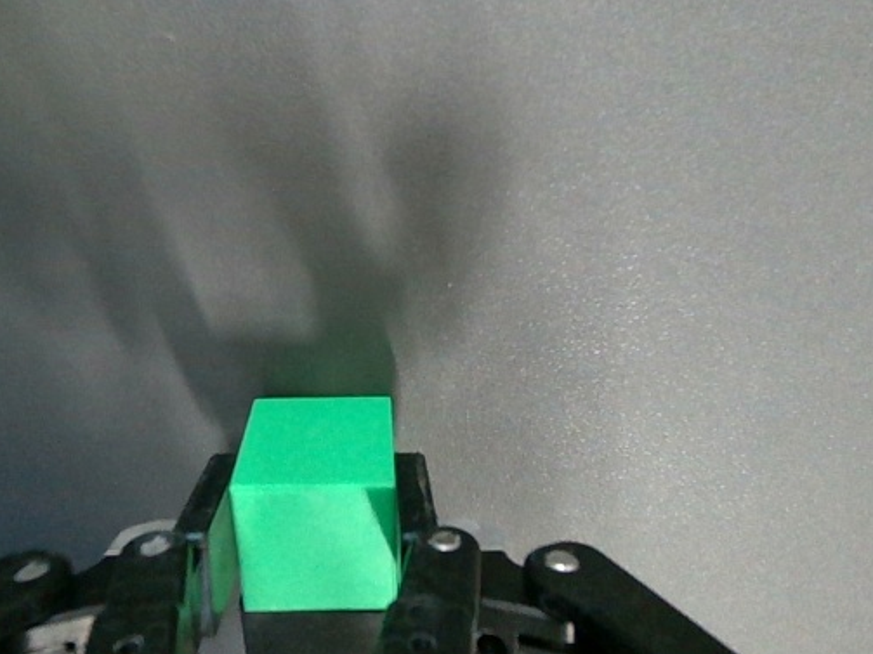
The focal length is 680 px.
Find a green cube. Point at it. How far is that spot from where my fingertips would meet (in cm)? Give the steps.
Where the fingertips would meet: at (318, 521), depth ≈ 16.4 cm
Green cube: at (315, 502), depth ≈ 14.0 cm
Ahead = object depth − fingertip depth = 14.0 − 16.4 = -2.4 cm
Right of the fingertips ≈ 0.1 cm
Down from the fingertips ≈ -1.3 cm
Distance = √(ahead² + right² + down²) = √((-2.4)² + 0.1² + (-1.3)²) = 2.7 cm
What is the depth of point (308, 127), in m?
0.147
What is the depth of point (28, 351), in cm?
17.6
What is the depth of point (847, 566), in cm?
17.9
